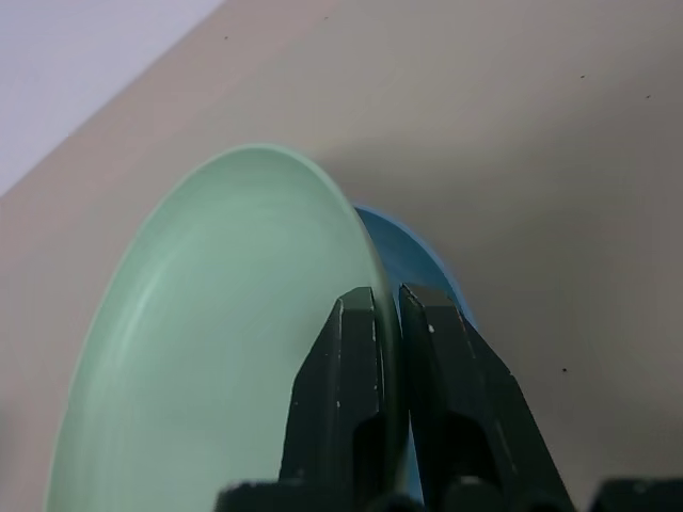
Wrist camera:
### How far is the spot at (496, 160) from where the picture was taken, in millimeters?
174 mm

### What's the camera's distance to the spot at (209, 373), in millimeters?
160 mm

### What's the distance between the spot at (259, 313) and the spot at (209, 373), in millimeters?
36 mm

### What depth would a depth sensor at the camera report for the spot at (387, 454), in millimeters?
68 mm

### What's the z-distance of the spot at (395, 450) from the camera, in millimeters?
71 mm

